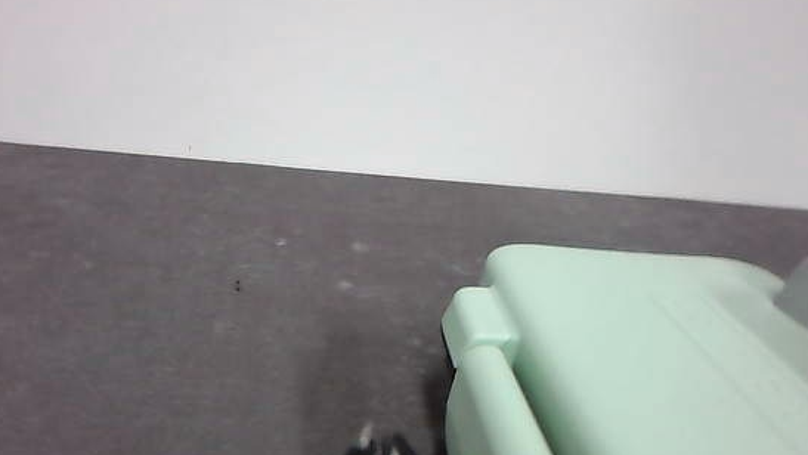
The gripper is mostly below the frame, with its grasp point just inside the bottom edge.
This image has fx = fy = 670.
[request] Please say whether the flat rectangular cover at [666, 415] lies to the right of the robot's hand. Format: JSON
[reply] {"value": true}
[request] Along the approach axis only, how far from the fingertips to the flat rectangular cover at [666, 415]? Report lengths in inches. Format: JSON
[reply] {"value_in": 3.5}
